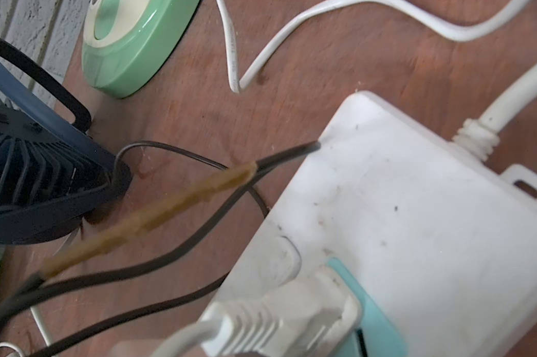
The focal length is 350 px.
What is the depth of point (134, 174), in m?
0.27
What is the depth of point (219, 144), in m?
0.21
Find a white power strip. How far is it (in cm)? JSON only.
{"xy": [456, 255], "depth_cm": 8.7}
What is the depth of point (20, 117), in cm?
28.1
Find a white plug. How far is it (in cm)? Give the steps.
Position in the image: (291, 325)
Opposite edges: (208, 355), (360, 304)
Size in pixels = √((360 − 208)² + (355 − 304)²) = 160 px
Physical size ≈ 4.2 cm
Distance from the camera = focal length × physical size ÷ size in pixels = 350 × 4.2 ÷ 160 = 9.2 cm
